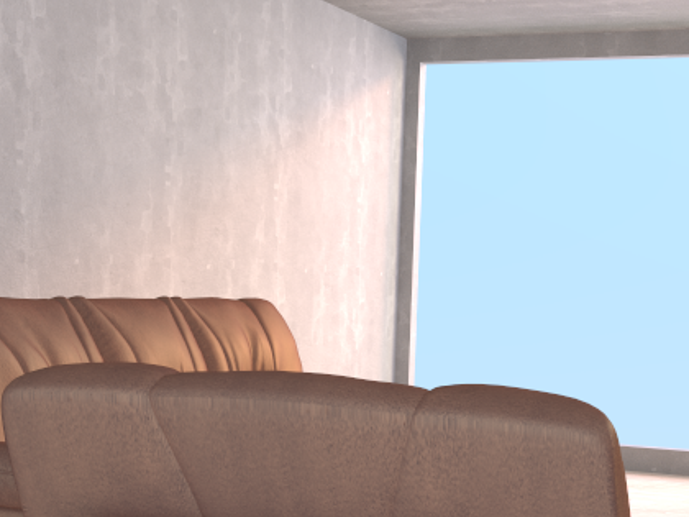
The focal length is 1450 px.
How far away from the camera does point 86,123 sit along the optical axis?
18.6ft

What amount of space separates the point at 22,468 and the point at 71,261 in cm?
367

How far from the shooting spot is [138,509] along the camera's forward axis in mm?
1938

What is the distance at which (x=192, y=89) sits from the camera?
644 cm

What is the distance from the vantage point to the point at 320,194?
7.71 meters

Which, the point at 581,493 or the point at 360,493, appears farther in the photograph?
the point at 360,493

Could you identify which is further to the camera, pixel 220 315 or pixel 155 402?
pixel 220 315

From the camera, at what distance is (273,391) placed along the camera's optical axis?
5.92ft

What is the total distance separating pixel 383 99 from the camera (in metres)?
8.47

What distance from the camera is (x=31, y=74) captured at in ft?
17.6

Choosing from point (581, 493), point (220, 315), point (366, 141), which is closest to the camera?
point (581, 493)

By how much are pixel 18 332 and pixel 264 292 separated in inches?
137

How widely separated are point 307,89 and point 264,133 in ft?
1.78

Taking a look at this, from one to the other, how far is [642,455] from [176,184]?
3.36 m

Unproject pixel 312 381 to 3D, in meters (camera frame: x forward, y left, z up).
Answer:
(1.81, 0.04, -0.15)

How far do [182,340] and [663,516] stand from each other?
310 cm

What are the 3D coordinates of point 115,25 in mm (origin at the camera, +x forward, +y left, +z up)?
(5859, 908, 919)

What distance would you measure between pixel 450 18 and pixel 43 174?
3294 millimetres

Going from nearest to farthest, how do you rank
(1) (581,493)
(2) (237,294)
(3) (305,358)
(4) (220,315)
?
(1) (581,493)
(4) (220,315)
(2) (237,294)
(3) (305,358)

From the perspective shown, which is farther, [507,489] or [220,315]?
[220,315]

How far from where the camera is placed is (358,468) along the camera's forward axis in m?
1.78

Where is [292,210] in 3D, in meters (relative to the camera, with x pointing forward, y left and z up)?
(7.40, 0.26, 0.24)

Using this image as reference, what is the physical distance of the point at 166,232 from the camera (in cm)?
625
